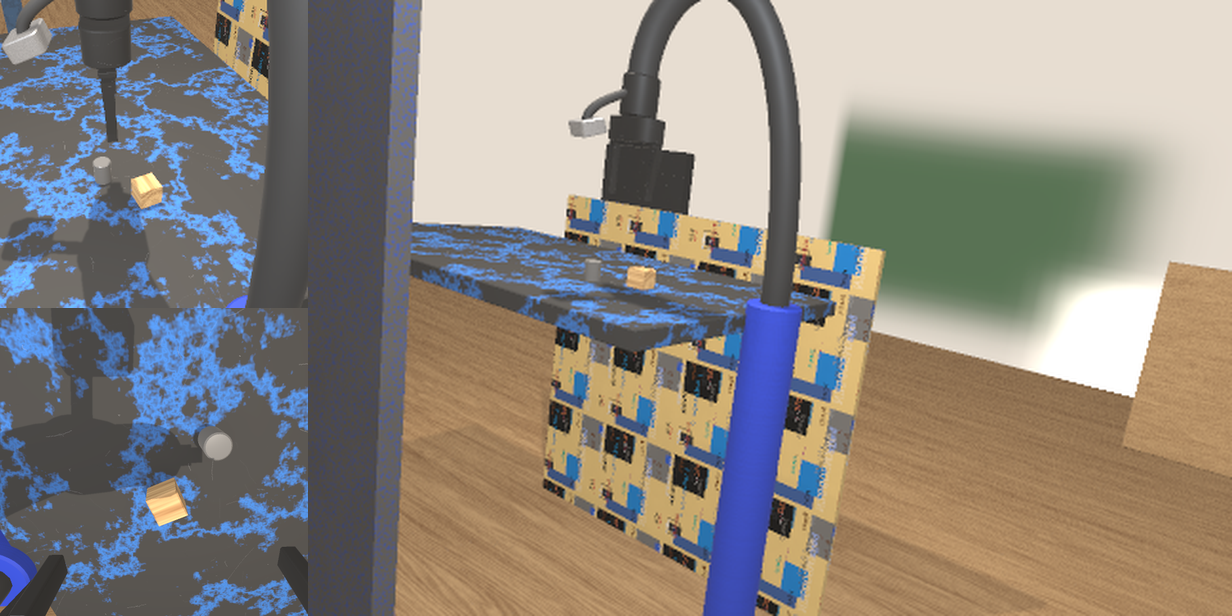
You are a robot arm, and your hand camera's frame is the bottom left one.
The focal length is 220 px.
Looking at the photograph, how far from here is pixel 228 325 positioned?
0.670 feet

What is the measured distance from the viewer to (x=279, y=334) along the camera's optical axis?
205mm

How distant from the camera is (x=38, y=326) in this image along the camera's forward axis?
0.210 meters

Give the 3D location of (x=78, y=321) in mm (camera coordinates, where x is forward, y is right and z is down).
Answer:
(208, -68, -127)

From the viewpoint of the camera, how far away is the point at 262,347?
0.209 metres

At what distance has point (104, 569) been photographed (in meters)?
0.300

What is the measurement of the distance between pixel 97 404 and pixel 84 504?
0.391 feet

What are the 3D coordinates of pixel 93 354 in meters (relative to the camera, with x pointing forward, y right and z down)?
(0.216, -0.057, -0.101)

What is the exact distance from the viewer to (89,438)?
0.795ft

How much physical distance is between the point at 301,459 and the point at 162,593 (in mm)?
258

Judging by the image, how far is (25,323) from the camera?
0.210 metres

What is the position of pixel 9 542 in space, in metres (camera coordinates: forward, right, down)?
(0.289, -0.184, 0.103)

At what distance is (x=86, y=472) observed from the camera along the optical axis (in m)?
0.255

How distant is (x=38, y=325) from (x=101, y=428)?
0.342 ft

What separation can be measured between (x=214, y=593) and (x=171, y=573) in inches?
2.94

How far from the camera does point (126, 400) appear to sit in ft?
0.749
